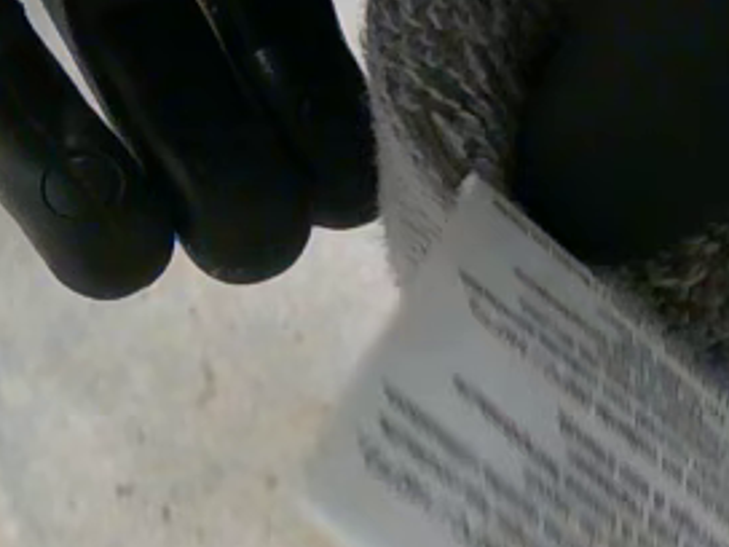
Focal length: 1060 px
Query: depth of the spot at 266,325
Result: roughly 652 mm
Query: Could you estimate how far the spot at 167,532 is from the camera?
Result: roughly 612 mm
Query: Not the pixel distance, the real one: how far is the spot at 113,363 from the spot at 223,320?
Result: roughly 84 mm
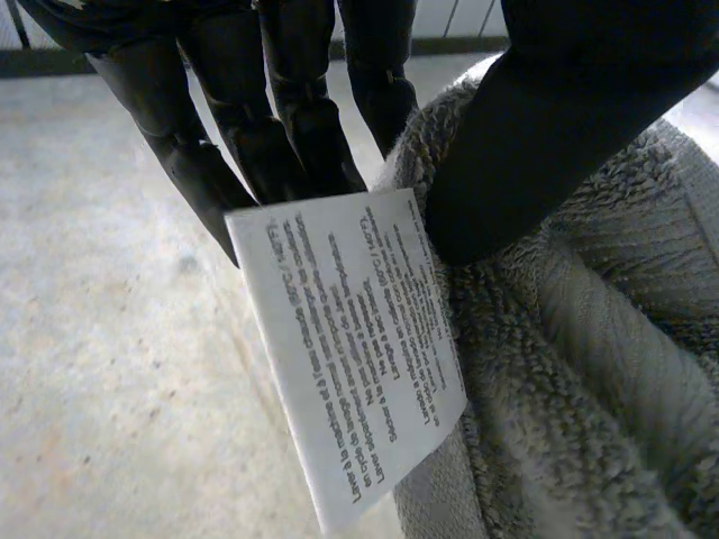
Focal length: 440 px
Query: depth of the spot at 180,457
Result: roughly 658 mm
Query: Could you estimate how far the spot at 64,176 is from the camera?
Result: roughly 931 mm
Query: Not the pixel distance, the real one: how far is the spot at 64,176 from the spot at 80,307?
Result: roughly 340 mm
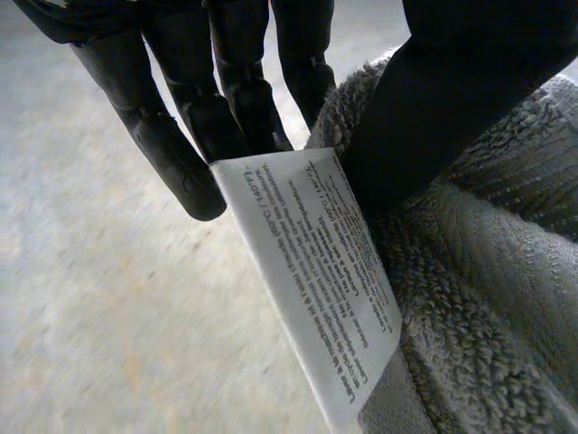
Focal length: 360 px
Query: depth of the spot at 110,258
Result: roughly 703 mm
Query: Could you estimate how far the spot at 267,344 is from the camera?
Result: roughly 649 mm
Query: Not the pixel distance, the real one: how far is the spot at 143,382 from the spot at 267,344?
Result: roughly 221 mm
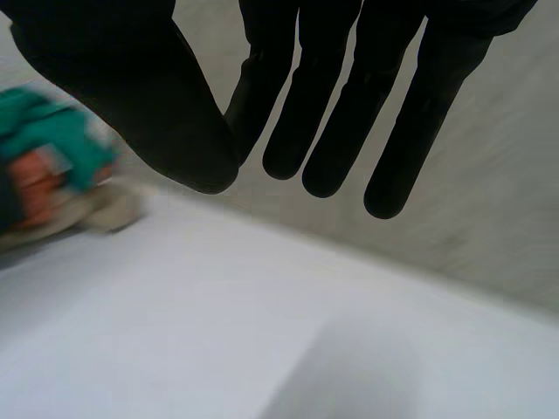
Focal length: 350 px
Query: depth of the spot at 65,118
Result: roughly 548 mm
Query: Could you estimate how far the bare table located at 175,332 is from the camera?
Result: roughly 355 mm
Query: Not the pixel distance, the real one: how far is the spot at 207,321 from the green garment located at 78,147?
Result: roughly 364 mm
